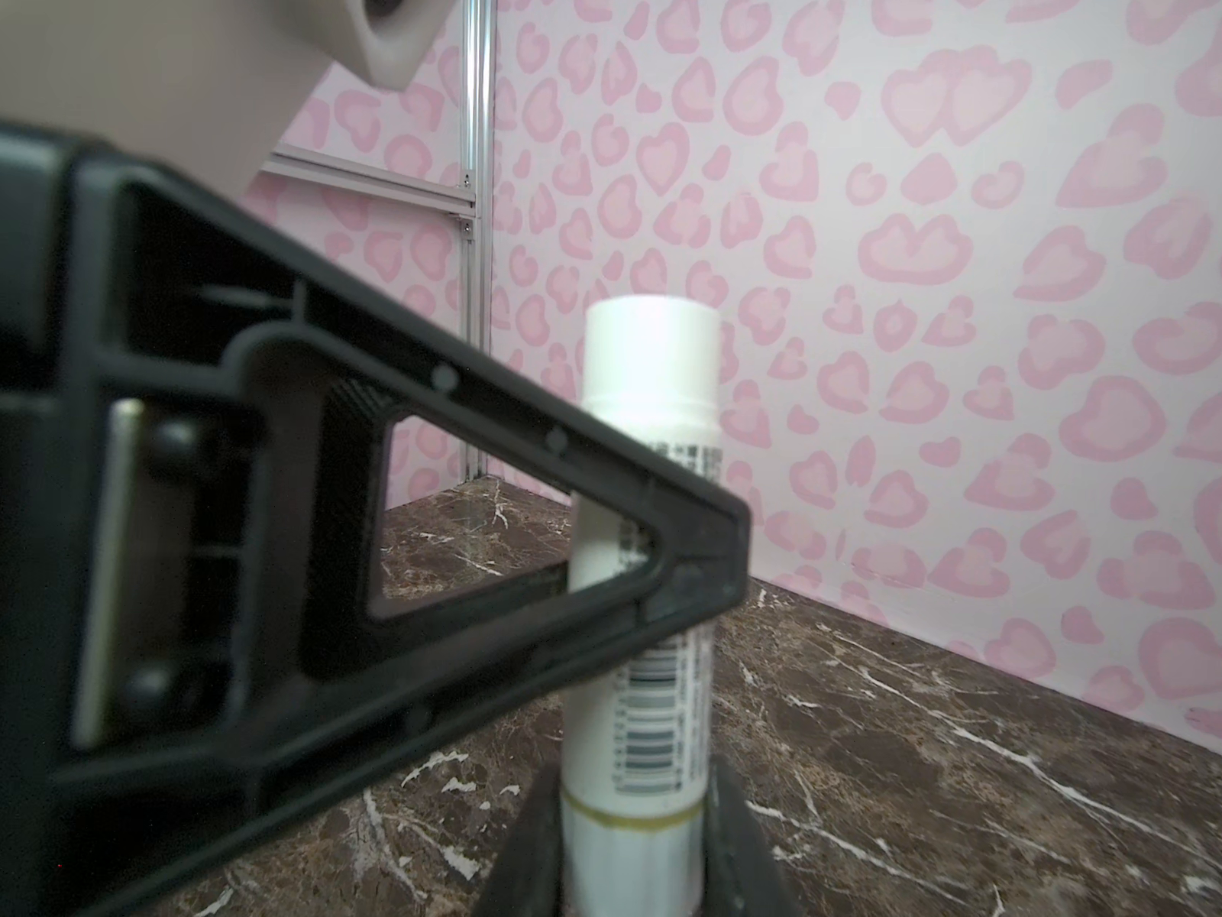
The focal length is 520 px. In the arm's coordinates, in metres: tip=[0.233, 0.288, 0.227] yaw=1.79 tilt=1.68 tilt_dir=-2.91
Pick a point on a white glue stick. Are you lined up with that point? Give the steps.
White glue stick: pixel (634, 750)
Going straight down, the gripper lands at: (621, 754)
Gap right in the image: about 0.001 m
Gap up in the image: about -0.014 m
Image right, in the arm's axes = (cos(yaw), sin(yaw)) = (cos(1.79), sin(1.79)) = (-0.217, 0.976)
Image up, in the arm's axes = (-sin(yaw), cos(yaw)) = (-0.976, -0.217)
Move = gap right * image right + gap up * image up = 0.001 * (-0.217, 0.976) + (-0.014) * (-0.976, -0.217) = (0.013, 0.004) m
New position = tip + move = (0.233, 0.288) + (0.013, 0.004) = (0.246, 0.292) m
Distance to move = sqrt(0.013^2 + 0.004^2) = 0.014 m
Lined up (within 0.02 m)? 0.014 < 0.02, so yes
